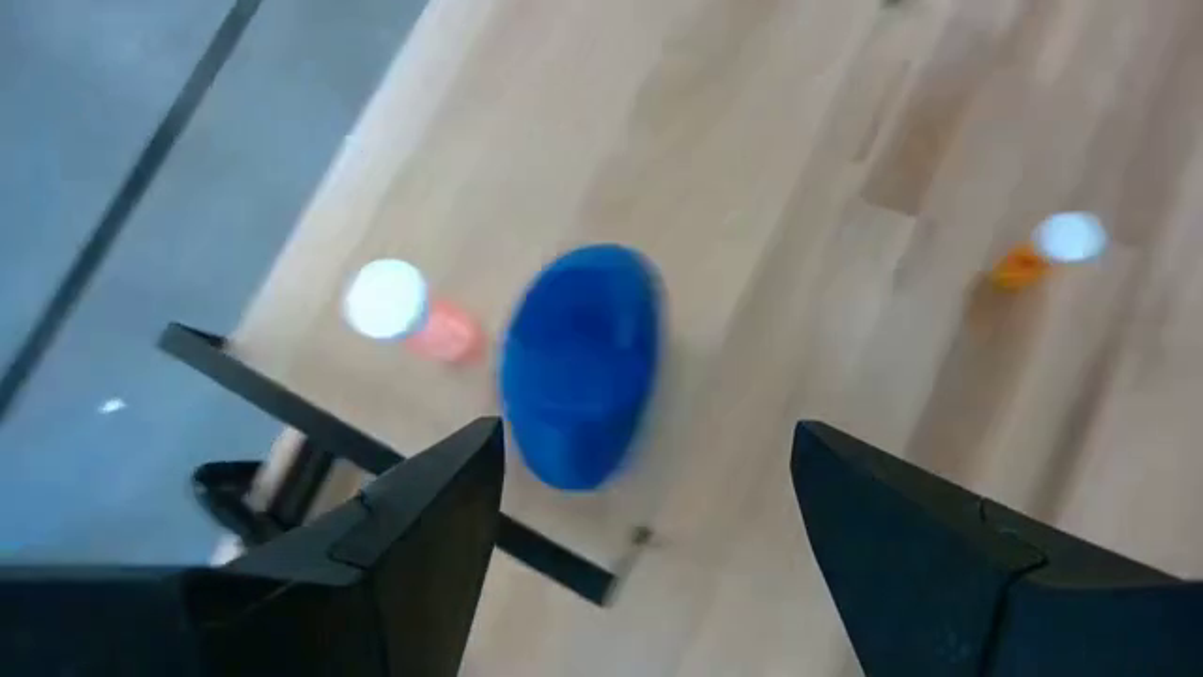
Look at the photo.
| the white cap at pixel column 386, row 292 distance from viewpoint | 19.5 cm. |
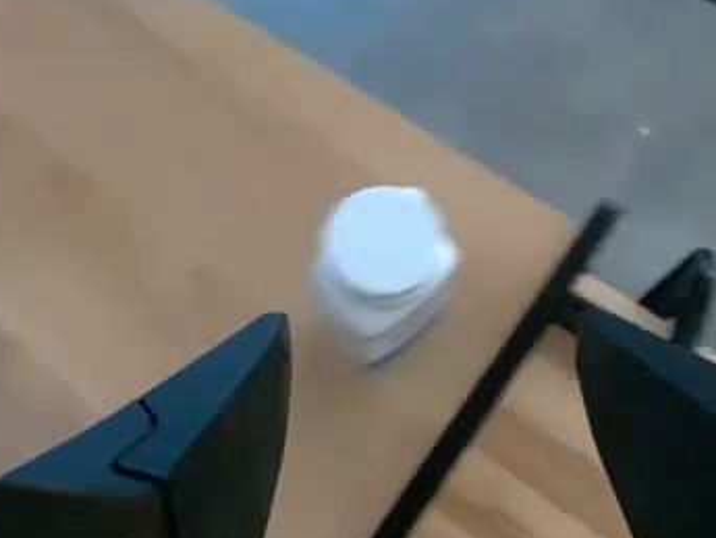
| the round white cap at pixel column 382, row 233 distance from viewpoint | 22.3 cm. |
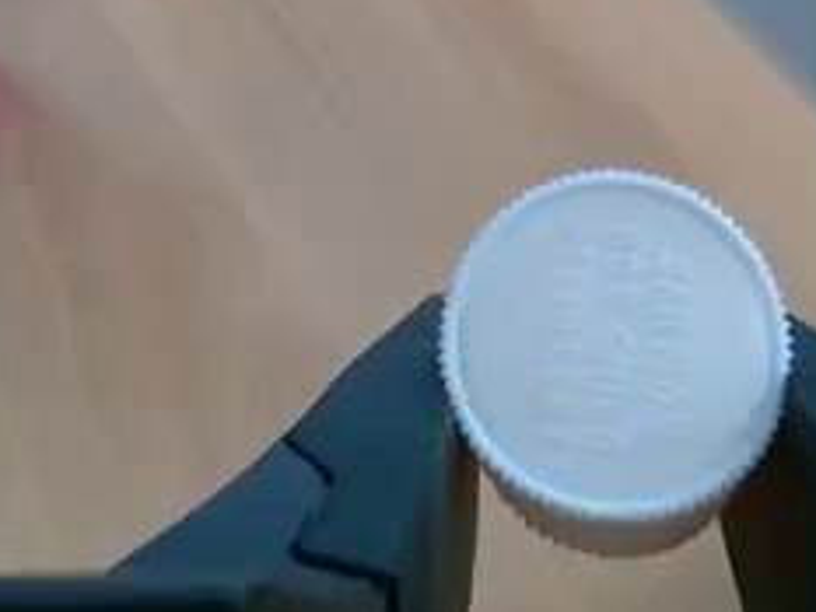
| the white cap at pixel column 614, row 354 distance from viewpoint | 8.3 cm. |
